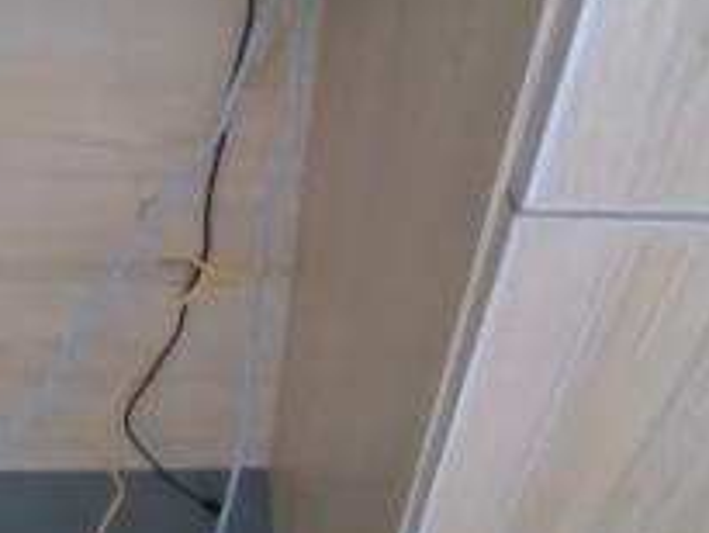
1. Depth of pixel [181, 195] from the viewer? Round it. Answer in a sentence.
From the lens, pixel [181, 195] is about 38 in away.
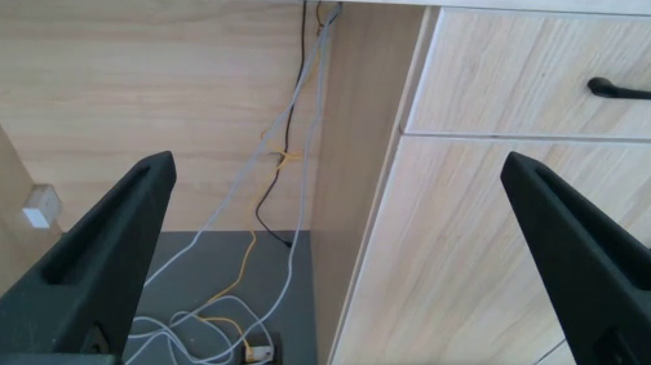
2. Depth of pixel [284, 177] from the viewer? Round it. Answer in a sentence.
From the lens, pixel [284, 177] is about 43 in away.
